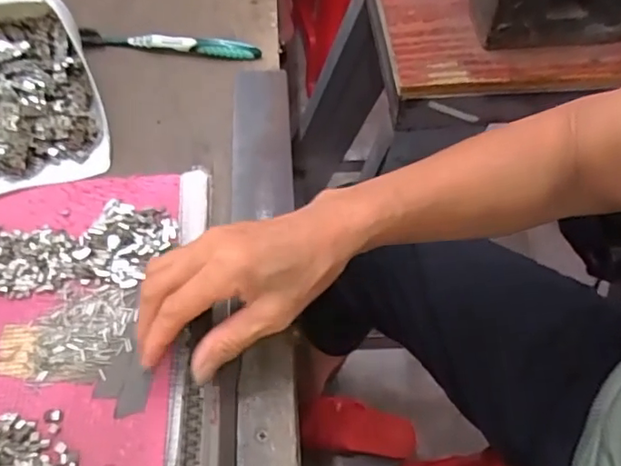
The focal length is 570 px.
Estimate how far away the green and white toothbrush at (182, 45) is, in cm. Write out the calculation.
Edge pixels: (80, 39), (261, 52)
Actual size across the view ≈ 17.6 cm
Size in pixels = sqrt((261 - 80)^2 + (52 - 39)^2) = 181 px
Distance from the camera = focal length * actual size / size in pixels = 570 * 17.6 / 181 = 55.4 cm
